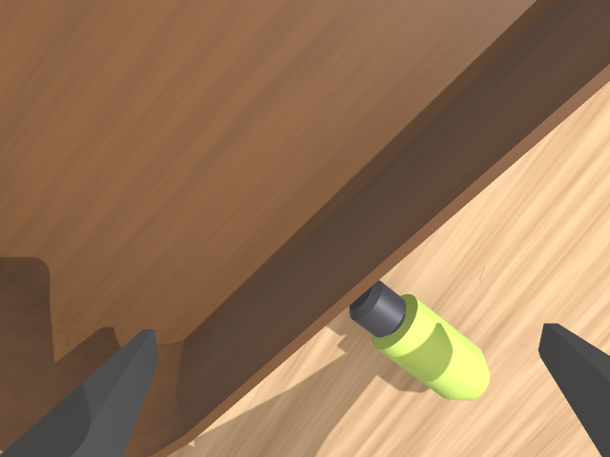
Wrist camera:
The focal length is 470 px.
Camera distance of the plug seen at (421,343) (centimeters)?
13.7 centimeters.

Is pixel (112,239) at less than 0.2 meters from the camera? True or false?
True.

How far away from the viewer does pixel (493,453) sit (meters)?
0.179 meters.

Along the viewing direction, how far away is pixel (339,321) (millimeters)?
157 millimeters.

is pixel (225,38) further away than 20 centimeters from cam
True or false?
False.

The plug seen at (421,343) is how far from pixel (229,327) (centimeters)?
5.7 centimeters.

